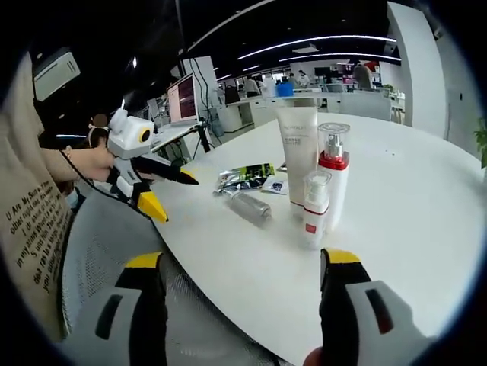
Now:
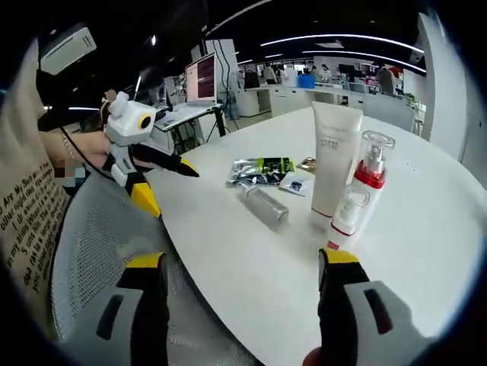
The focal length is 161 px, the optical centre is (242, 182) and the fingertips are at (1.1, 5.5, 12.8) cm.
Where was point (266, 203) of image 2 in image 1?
[249, 204]
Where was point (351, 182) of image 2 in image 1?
[317, 170]
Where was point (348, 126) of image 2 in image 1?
[306, 122]
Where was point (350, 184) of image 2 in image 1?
[316, 171]
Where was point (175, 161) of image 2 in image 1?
[175, 170]
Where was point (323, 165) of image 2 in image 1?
[291, 160]
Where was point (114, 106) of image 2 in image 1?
[114, 122]
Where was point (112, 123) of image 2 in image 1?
[113, 139]
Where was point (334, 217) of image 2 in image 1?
[305, 202]
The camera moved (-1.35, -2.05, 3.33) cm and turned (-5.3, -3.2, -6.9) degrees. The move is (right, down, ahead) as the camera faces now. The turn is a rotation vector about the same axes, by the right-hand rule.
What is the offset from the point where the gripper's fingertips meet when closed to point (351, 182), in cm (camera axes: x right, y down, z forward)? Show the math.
Match in image 1: (317, 170)
Lens distortion: too large to triangulate
Estimated depth ≈ 14.8 cm
Right of the camera ≈ 12.2 cm
Down from the camera ≈ 0.1 cm
From the fingertips = (right, down, depth) - fingertips = (12.2, 0.1, 14.8) - (1.1, 5.5, 12.8) = (11.1, -5.4, 2.0) cm
Between the fingers? no
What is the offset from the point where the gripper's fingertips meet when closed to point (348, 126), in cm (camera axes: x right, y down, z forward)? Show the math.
Match in image 1: (306, 122)
Lens distortion: too large to triangulate
Estimated depth ≈ 13.8 cm
Right of the camera ≈ 11.5 cm
Down from the camera ≈ -6.0 cm
From the fingertips = (right, down, depth) - fingertips = (11.5, -6.0, 13.8) - (1.1, 5.5, 12.8) = (10.4, -11.5, 1.0) cm
Between the fingers? no
